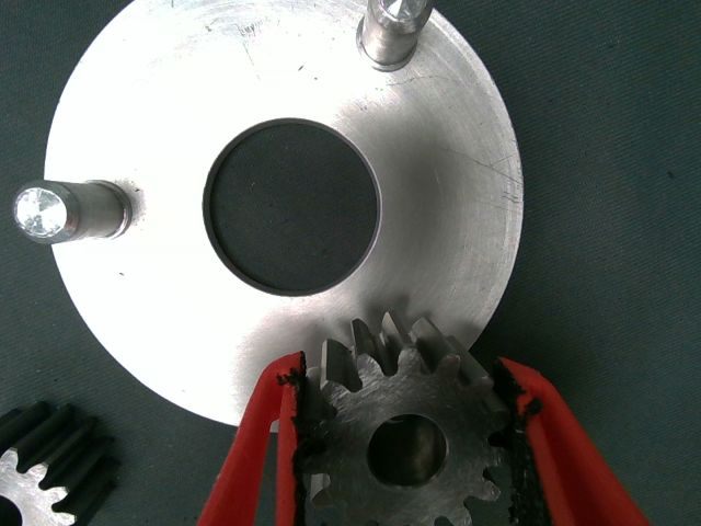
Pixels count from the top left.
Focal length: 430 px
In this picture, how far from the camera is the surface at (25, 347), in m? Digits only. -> 0.125
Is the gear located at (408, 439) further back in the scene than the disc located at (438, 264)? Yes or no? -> No
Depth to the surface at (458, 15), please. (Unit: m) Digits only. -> 0.121
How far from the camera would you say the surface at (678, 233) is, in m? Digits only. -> 0.136
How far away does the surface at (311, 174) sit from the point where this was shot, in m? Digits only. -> 0.123
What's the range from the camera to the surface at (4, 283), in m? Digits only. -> 0.122
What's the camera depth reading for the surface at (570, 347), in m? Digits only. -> 0.139
